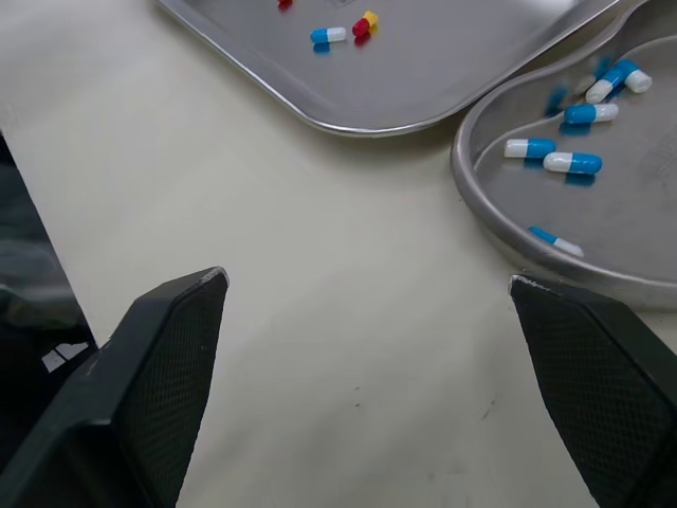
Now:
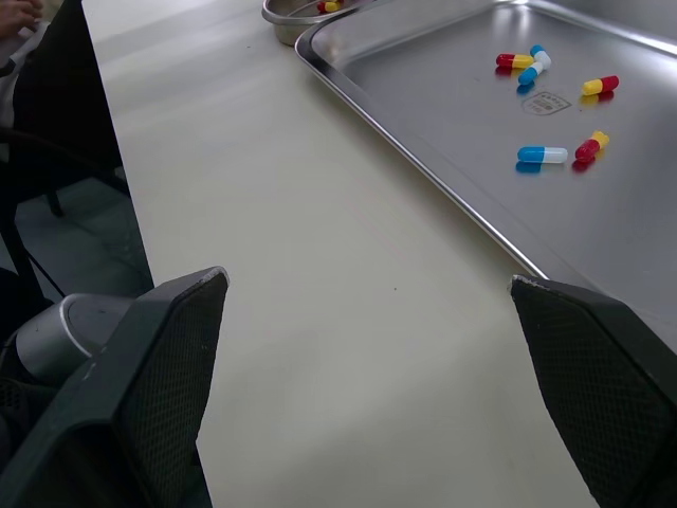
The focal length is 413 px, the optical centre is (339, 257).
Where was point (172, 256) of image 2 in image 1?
[37, 161]
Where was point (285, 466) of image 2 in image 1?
[127, 269]
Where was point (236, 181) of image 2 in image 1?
[89, 98]
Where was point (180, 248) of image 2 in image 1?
[43, 154]
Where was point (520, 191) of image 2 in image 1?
[312, 65]
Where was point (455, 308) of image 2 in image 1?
[254, 152]
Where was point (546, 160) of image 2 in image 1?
[330, 39]
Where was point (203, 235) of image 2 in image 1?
[62, 142]
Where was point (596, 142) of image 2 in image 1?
[365, 20]
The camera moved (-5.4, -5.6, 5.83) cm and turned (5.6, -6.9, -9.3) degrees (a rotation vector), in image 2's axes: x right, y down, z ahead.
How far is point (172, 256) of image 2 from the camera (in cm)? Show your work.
Same point in image 1: (37, 161)
Lens distortion: small
With the camera's turn undone = (37, 161) rotated by (-5.6, 6.9, 9.3) degrees = (127, 169)
Shift in y = 169 - 256 = -87 px
Pixels from centre = 169 - 257 = -88 px
Depth = (focal length · move down - pixels from centre · move ahead) / shift = (413 · (-5.6) - (-88) · 5.83) / (-87) = (-2312.8 - (-513.04)) / (-87) = -1799.76 / (-87) = 20.7 cm
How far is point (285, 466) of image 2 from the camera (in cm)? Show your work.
Same point in image 1: (127, 269)
Lens distortion: small
With the camera's turn undone = (127, 269) rotated by (-5.6, 6.9, 9.3) degrees = (183, 279)
Shift in y = 279 - 466 = -187 px
Pixels from centre = 279 - 257 = 22 px
Depth = (focal length · move down - pixels from centre · move ahead) / shift = (413 · (-5.6) - 22 · 5.83) / (-187) = (-2312.8 - 128.26) / (-187) = -2441.06 / (-187) = 13.1 cm
